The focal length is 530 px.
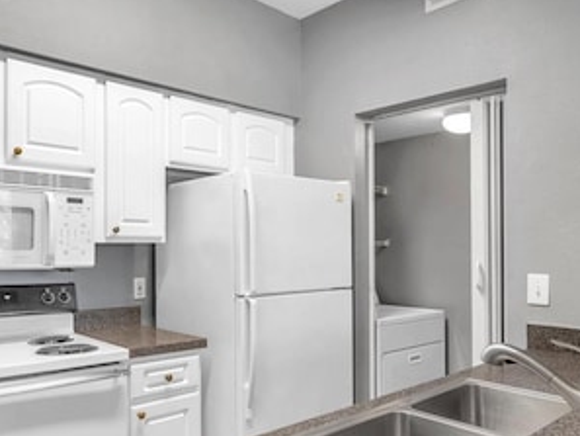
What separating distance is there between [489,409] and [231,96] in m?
2.07

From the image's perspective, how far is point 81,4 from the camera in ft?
8.03

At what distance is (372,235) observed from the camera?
10.2ft

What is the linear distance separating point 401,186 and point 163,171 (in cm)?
243

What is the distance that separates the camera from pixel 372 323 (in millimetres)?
3037

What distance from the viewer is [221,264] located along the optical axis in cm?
243

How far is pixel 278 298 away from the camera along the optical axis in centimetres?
249

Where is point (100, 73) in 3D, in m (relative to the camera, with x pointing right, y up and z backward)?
(-0.90, 0.68, -2.50)

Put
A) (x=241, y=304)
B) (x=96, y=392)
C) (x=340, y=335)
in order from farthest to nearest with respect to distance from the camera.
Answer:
(x=340, y=335) > (x=241, y=304) > (x=96, y=392)

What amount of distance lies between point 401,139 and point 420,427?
346 cm

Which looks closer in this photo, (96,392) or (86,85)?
(96,392)

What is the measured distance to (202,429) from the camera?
2479 mm

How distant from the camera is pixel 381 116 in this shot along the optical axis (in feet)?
9.97

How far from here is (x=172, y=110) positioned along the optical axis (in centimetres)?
274

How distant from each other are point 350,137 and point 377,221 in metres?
1.69

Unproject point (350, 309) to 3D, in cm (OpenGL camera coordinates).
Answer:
(32, -50, -287)

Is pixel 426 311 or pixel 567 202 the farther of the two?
pixel 426 311

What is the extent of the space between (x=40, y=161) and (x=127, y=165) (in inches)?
16.1

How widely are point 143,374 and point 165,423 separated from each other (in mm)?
243

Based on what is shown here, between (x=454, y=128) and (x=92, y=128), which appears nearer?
(x=92, y=128)

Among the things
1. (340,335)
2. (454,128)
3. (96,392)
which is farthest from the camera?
(454,128)

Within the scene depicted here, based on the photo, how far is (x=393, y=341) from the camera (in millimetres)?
3286

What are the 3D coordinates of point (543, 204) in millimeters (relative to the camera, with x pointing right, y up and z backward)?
(1051, 49, -2289)
